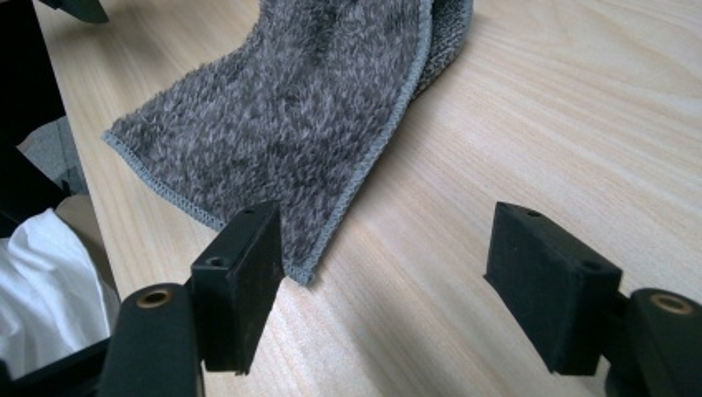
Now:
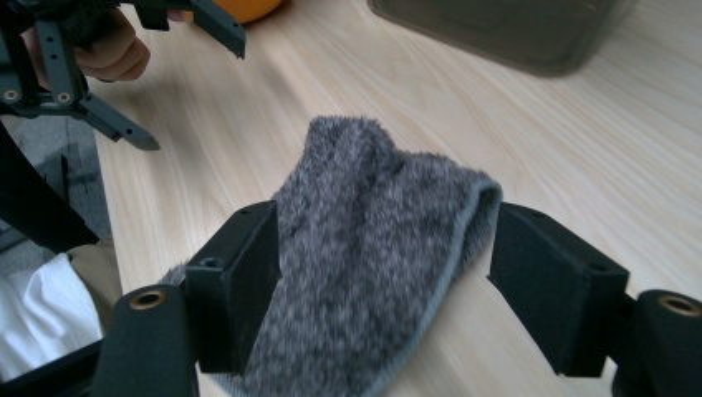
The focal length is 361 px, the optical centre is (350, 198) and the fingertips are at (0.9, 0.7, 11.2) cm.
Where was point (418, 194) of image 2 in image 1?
[379, 5]
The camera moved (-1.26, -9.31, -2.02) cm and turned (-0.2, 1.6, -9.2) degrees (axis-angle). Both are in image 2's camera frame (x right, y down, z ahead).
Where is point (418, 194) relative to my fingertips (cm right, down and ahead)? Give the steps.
In image 1: (379, 5)
Lens distortion: small
Corrected for the turn = (379, 5) rotated by (0.2, -1.6, 9.2) degrees = (399, 10)
Parallax in y = 10 − 194 = -184 px
Pixels from centre = 10 − 198 = -188 px
Depth = (focal length × move down − pixels from centre × move ahead) ÷ parallax = (361 × (-9.31) − (-188) × (-2.02)) ÷ (-184) = (-3360.91 − 379.76) ÷ (-184) = -3740.67 ÷ (-184) = 20.3 cm
Right of the camera = (x − centre x) × depth ÷ focal length = (418 − 350) × 20.3 ÷ 361 = 3.8 cm
Down from the camera = (y − centre y) × depth ÷ focal length = (194 − 198) × 20.3 ÷ 361 = -0.2 cm
Offset = (right, down, depth) − fingertips = (3.8, -0.2, 20.3) − (0.9, 0.7, 11.2) = (2.9, -0.9, 9.1) cm
If I closed now, would that point be between the fingertips? no
